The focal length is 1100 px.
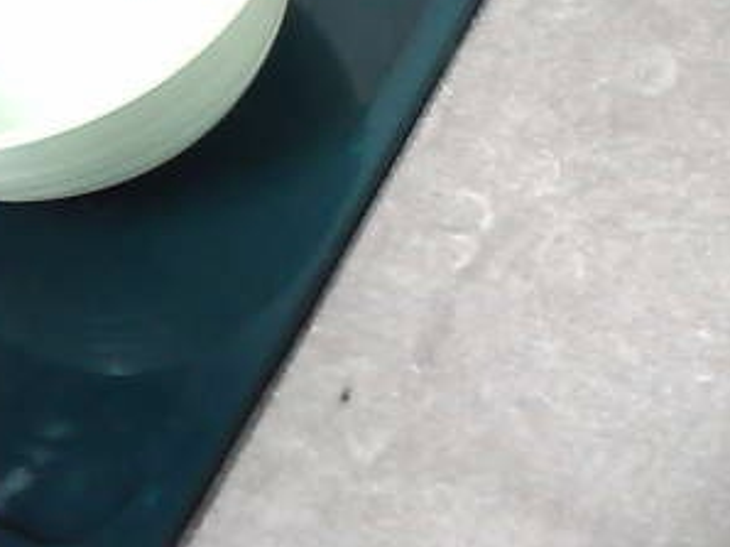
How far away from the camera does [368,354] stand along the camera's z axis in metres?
0.264

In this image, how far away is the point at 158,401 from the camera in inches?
10.31

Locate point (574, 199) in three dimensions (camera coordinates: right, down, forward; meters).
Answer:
(0.052, -0.018, 0.275)

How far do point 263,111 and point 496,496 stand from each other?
0.119 m

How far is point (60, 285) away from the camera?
0.920ft

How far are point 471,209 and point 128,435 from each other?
99 millimetres

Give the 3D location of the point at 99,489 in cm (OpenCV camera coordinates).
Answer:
(-6.0, 4.9, 25.4)

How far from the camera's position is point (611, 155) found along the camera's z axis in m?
0.279

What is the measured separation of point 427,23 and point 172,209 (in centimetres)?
8.2

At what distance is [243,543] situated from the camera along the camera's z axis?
0.248m

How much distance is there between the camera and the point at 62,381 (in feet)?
0.879

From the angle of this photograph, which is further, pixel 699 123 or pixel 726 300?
pixel 699 123

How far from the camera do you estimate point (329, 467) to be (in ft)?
0.829

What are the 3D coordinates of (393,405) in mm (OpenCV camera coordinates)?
(7, 31, 257)

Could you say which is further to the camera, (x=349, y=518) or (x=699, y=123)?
(x=699, y=123)

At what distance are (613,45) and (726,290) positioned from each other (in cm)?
7.6

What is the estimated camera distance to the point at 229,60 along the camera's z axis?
243 mm

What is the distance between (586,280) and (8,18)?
163 mm

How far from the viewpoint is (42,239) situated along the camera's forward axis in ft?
0.942

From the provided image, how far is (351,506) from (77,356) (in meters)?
0.076

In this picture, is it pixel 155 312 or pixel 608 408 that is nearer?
pixel 608 408
